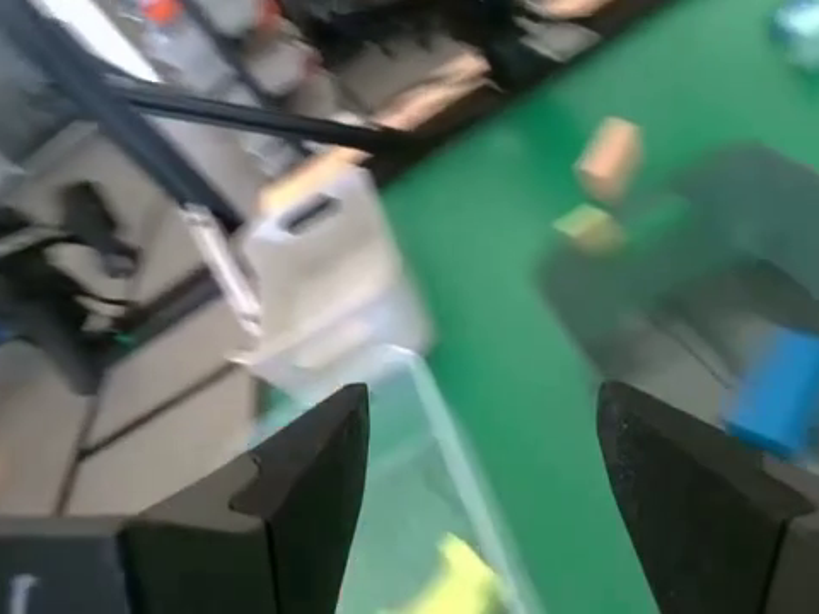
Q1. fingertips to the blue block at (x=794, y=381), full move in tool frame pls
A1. 6.4in to the right / 2.7in down / 5.4in forward

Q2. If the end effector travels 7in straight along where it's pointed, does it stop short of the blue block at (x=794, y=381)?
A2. Nope

